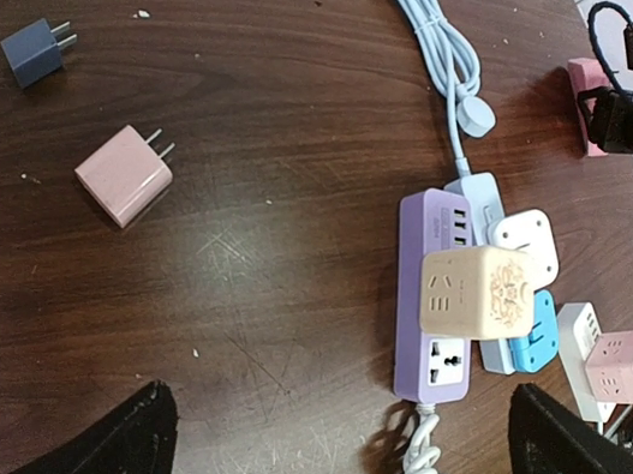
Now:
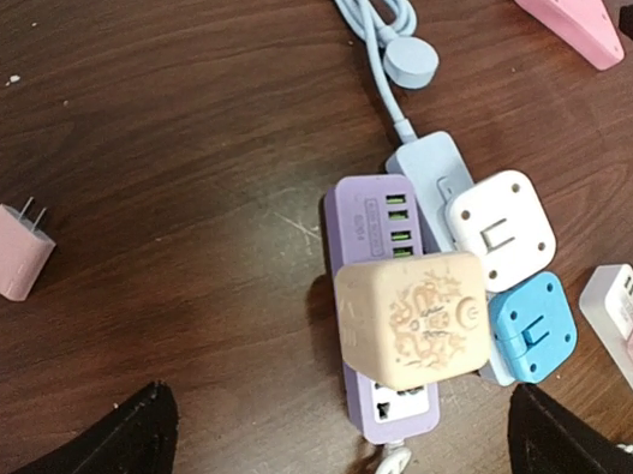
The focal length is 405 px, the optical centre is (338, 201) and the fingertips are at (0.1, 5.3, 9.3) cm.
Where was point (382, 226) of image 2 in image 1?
[450, 231]
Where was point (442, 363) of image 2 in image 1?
[511, 323]
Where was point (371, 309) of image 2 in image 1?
[478, 275]
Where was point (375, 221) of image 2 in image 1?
[446, 226]
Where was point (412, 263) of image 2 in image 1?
[501, 250]
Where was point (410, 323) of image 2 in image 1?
[499, 290]
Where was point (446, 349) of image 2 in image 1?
[513, 315]
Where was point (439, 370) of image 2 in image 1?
[508, 328]
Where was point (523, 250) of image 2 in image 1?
[537, 268]
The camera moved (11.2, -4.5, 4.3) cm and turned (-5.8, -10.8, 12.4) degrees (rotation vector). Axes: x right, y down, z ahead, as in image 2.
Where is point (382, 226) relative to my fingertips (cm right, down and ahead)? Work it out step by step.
Match in image 1: (450, 231)
Lens distortion: small
Corrected for the turn = (450, 231) rotated by (5.8, 10.8, -12.4) degrees = (537, 156)
Disparity in x = 537 − 382 = 155 px
Pixels from centre = 537 − 338 = 199 px
Depth = (focal length × move right − pixels from centre × move ahead) ÷ disparity = (405 × 11.2 − 199 × 4.3) ÷ 155 = (4536 − 855.7) ÷ 155 = 3680.3 ÷ 155 = 23.7 cm
Right of the camera = (x − centre x) × depth ÷ focal length = (382 − 338) × 23.7 ÷ 405 = 2.6 cm
Down from the camera = (y − centre y) × depth ÷ focal length = (226 − 201) × 23.7 ÷ 405 = 1.5 cm
From the fingertips = (right, down, depth) − fingertips = (2.6, 1.5, 23.7) − (0.1, 5.3, 9.3) = (2.5, -3.8, 14.4) cm
Between the fingers? no
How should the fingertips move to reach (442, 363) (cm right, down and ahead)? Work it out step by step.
Match in image 1: (511, 323)
Lens distortion: too large to triangulate
Estimated depth ≈ 16.1 cm
Right of the camera ≈ 4.5 cm
Down from the camera ≈ 7.0 cm
From the fingertips = (right, down, depth) − fingertips = (4.5, 7.0, 16.1) − (0.1, 5.3, 9.3) = (4.4, 1.7, 6.8) cm
Between the fingers? no
